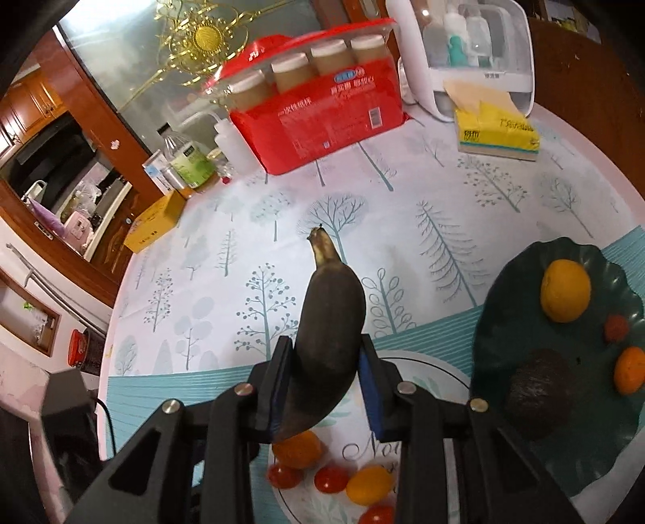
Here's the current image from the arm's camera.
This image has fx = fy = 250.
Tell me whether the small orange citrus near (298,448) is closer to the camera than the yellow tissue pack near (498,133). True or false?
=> True.
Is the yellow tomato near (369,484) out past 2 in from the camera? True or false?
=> True.
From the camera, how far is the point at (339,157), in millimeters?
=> 383 mm.
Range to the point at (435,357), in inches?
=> 7.3 in.
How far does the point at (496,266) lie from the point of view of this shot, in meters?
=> 0.202 m.
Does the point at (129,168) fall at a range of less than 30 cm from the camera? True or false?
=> False.
